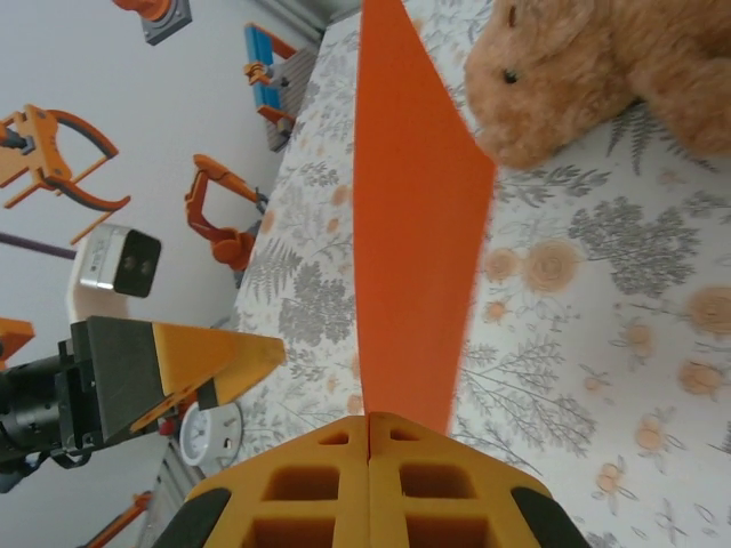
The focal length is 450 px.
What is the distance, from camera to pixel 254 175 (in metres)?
0.770

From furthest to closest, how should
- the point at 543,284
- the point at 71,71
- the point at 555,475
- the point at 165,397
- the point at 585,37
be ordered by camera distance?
1. the point at 71,71
2. the point at 543,284
3. the point at 555,475
4. the point at 585,37
5. the point at 165,397

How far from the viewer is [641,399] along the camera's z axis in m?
0.266

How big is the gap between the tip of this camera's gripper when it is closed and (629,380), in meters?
0.242

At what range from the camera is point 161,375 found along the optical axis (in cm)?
21.2

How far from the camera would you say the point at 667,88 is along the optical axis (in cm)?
23.6

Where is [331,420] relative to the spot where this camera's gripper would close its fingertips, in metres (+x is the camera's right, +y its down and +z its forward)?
(-0.037, 0.118, 0.371)

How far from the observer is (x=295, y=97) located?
0.794m

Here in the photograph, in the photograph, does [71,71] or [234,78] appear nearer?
[71,71]

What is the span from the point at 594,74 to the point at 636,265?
12.2cm

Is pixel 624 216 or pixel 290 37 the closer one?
pixel 624 216

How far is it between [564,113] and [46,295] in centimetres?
67.0

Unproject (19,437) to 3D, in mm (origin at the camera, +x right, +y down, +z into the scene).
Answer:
(-202, 96, 260)

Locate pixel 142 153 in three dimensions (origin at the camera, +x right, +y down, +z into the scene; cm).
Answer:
(-33.1, -17.7, 66.0)

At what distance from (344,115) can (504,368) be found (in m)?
0.414

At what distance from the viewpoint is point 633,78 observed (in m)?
0.261

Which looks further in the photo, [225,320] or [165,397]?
[225,320]

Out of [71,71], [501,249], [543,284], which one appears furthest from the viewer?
[71,71]

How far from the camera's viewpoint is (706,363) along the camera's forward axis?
0.247 m

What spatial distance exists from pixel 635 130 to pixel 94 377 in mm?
364

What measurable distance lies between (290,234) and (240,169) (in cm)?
20.2

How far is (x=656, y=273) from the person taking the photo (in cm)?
27.7

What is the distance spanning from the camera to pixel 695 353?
252 mm

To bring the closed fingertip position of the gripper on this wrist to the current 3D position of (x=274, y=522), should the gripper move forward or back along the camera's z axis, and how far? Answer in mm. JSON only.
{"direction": "back", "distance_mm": 34}

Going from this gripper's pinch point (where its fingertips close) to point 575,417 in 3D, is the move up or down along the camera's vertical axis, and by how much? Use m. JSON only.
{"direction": "down", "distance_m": 0.060}

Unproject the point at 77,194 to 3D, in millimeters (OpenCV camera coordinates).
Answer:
(-401, -109, 618)

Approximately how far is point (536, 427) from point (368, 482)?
0.913 feet
